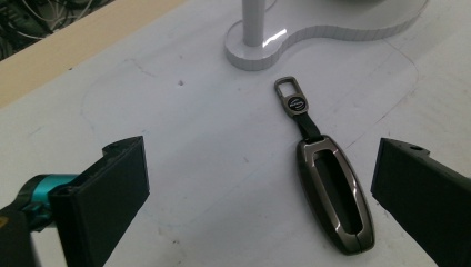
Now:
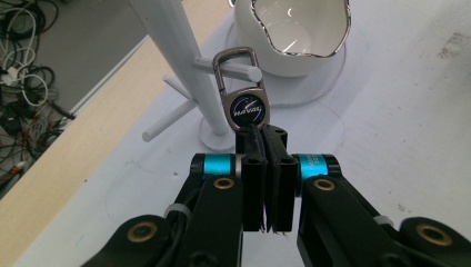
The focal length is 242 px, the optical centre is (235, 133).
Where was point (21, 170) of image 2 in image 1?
hidden
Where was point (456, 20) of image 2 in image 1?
out of view
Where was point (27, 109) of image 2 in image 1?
hidden
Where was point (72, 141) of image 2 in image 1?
[74, 34]
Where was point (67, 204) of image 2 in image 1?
[38, 88]
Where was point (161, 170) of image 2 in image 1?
[164, 75]
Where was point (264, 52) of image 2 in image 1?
out of view
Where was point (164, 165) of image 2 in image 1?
[171, 70]
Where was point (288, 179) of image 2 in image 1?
on the gripper
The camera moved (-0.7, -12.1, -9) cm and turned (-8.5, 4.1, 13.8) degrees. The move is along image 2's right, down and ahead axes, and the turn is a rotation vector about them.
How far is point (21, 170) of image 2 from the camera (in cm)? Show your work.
Match in image 1: hidden, so can't triangulate
Estimated depth ≈ 101.4 cm
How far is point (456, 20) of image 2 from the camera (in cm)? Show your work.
Match in image 1: out of view, so can't triangulate
Estimated depth ≈ 34.5 cm
